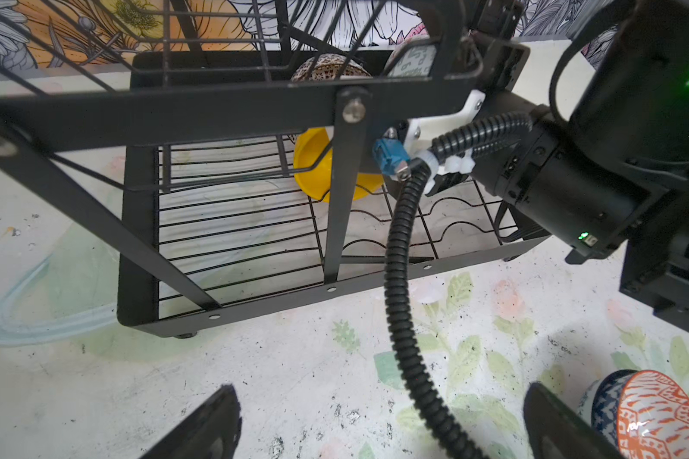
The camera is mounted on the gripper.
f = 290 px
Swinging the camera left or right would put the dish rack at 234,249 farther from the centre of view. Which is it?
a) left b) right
b
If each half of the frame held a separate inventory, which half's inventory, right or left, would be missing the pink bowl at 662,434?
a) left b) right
a
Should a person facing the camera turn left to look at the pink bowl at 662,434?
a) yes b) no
a
